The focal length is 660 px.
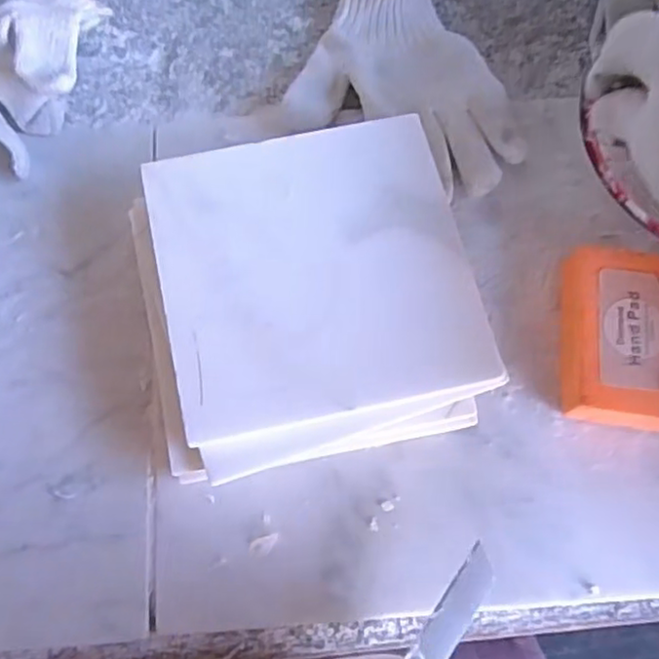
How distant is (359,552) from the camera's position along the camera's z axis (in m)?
0.339

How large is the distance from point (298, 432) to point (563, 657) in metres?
0.929

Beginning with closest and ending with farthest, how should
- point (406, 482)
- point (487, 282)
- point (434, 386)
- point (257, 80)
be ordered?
point (434, 386) < point (406, 482) < point (487, 282) < point (257, 80)

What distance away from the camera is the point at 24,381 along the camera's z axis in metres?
0.363

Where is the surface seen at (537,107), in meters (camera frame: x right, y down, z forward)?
(0.135, -0.144, 0.428)

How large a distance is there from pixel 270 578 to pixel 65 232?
0.234 metres

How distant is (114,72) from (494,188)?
26.8 cm

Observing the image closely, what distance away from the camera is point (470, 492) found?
35.3 centimetres

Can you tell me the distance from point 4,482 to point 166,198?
173mm

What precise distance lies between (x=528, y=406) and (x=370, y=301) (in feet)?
0.379

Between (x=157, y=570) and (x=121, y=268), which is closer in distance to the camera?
(x=157, y=570)

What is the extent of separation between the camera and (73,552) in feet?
1.096

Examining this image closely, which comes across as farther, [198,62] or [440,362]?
[198,62]

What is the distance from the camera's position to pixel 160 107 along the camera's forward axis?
436mm

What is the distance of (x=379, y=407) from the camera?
0.310 metres

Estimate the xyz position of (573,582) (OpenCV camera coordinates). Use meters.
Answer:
(0.124, 0.129, 0.340)

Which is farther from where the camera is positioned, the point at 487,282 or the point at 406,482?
the point at 487,282

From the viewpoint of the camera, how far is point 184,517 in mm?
342

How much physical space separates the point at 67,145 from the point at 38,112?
0.084 feet

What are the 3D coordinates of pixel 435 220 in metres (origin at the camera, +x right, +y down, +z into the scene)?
(0.054, -0.056, 0.338)

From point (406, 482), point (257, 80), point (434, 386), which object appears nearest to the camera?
point (434, 386)

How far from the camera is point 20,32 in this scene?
0.360m

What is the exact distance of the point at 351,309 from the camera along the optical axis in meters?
0.322
